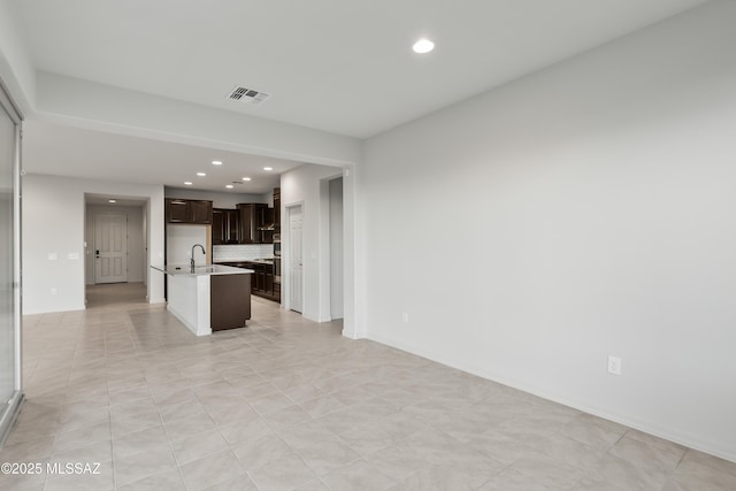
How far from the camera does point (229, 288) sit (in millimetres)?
5695

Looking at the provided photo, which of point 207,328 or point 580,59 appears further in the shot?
point 207,328

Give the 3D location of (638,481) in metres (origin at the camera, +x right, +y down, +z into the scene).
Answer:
(1.50, 1.31, 2.07)

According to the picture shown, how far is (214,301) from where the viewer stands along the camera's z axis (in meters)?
5.55

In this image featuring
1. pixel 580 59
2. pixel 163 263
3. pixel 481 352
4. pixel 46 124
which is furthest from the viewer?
pixel 163 263

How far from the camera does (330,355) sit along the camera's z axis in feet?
14.3

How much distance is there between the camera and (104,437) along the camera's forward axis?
2549 millimetres

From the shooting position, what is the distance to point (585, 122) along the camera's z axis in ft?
9.46

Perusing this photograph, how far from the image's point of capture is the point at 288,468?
2.19 m

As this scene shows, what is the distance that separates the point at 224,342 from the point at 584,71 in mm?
4949

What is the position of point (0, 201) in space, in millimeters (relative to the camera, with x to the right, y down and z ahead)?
(-2532, -301, 2570)

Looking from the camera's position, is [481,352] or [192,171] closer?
[481,352]

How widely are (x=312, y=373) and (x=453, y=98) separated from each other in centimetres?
312

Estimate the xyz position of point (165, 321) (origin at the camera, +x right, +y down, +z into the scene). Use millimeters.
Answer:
(-3452, 1291, 6344)

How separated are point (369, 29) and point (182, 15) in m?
1.21

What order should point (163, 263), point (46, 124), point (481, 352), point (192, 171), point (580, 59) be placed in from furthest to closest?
point (163, 263) → point (192, 171) → point (46, 124) → point (481, 352) → point (580, 59)

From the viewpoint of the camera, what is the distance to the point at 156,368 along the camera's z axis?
395 centimetres

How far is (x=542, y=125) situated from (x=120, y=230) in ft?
42.1

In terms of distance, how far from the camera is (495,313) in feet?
11.6

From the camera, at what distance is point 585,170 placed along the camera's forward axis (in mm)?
2883

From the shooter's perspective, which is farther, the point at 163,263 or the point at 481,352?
the point at 163,263

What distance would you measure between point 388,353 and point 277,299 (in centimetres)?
420

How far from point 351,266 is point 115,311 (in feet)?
17.3
